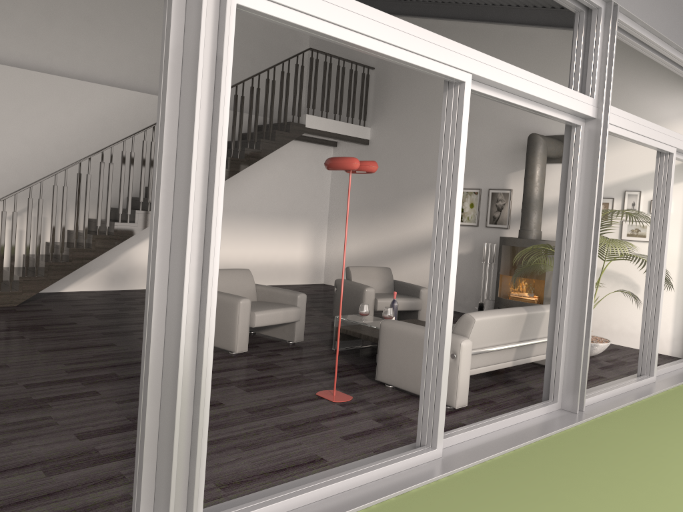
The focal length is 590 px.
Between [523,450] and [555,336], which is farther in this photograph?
[555,336]

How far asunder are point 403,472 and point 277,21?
7.73 feet

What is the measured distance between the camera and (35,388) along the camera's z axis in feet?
13.6

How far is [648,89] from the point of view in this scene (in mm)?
7236

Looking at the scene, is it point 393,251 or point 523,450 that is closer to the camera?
point 523,450

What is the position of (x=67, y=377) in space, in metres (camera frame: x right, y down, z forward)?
(-2.06, 1.09, 4.45)

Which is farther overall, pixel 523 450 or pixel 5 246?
pixel 5 246

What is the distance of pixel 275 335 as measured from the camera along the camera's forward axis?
6.23 metres

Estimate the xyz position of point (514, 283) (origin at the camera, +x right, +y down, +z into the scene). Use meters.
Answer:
(2.11, 0.61, 7.22)

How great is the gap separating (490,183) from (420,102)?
202cm

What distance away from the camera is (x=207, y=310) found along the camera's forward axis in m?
2.26

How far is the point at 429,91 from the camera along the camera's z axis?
9.81 meters

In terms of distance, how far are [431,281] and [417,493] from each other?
3.73 feet

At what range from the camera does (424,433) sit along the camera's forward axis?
3.43 meters

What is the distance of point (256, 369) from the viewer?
199 inches

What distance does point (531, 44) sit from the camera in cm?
844

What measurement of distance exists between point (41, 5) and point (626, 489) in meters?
9.54

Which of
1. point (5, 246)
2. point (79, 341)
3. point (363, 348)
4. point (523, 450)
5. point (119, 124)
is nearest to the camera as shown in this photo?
point (523, 450)

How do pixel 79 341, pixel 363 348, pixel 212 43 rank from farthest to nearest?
1. pixel 363 348
2. pixel 79 341
3. pixel 212 43

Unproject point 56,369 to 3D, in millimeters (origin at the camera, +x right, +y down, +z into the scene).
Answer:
(-2237, 1072, 4636)

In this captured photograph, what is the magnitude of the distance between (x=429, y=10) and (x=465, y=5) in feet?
2.48

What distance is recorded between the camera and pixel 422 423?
3448mm

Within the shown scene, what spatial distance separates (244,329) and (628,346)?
484 centimetres
